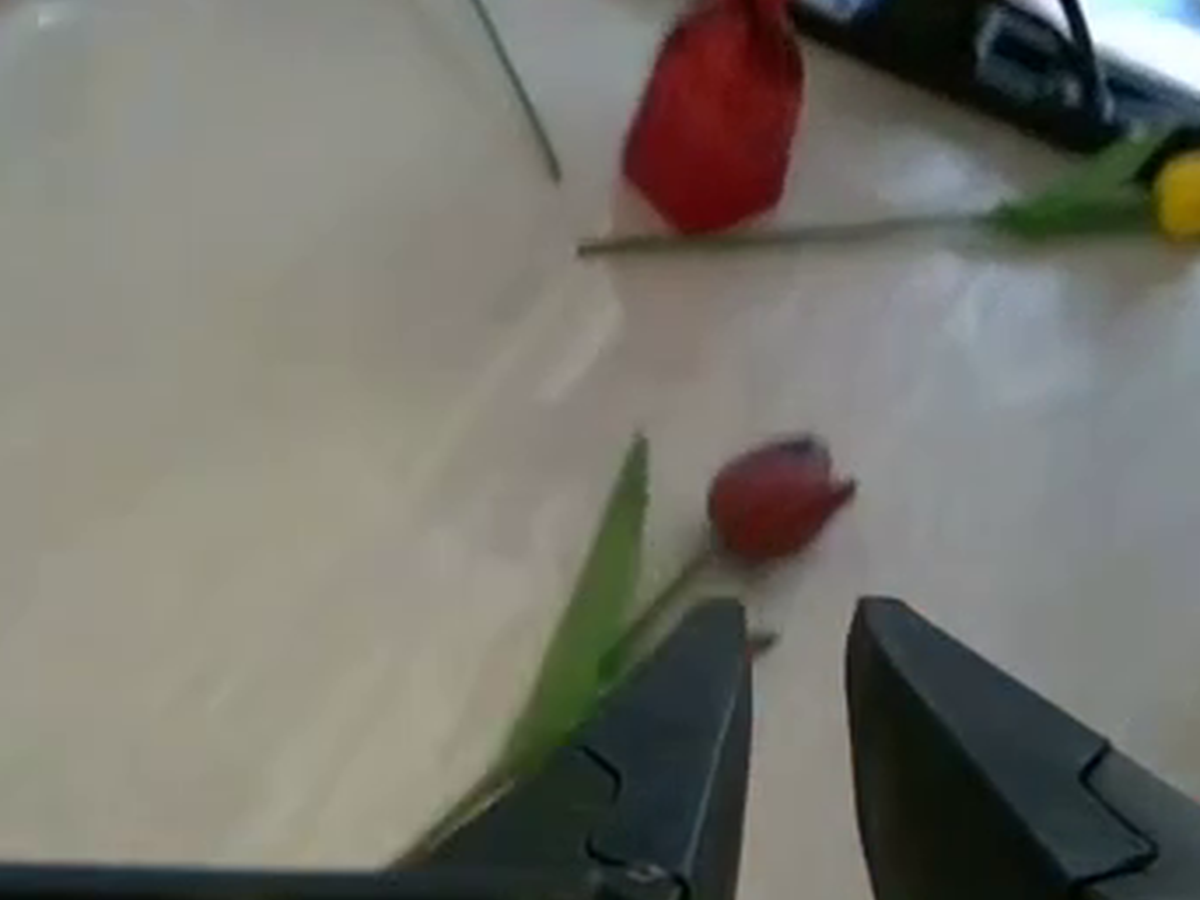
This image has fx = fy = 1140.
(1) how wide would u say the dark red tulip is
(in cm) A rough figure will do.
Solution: 5 cm
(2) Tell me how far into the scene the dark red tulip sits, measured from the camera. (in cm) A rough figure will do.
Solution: 37 cm
